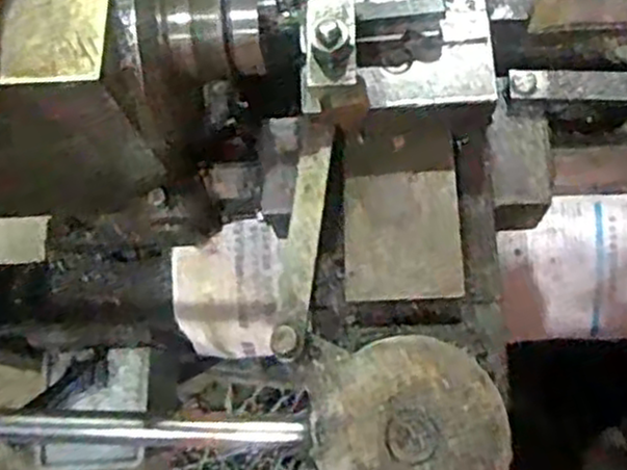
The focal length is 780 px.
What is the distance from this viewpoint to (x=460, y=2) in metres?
0.448

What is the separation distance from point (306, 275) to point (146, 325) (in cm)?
27.0

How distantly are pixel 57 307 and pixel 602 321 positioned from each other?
43.4 centimetres

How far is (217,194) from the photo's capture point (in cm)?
51.9

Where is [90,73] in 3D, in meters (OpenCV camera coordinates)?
(-0.099, -0.073, 0.346)

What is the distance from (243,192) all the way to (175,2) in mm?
152

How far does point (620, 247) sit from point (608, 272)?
0.067ft

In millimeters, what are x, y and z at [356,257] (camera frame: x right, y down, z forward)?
(25, 12, 456)

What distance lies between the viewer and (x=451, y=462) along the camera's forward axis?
41.4 cm

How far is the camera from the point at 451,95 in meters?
0.434

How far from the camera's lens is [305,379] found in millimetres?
431

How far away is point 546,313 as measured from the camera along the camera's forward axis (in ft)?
1.931

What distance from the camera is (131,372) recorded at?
674 millimetres

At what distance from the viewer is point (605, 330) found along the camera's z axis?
0.594m

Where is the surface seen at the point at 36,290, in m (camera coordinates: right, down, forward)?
(-0.228, 0.043, 0.669)

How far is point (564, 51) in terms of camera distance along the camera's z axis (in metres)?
0.556
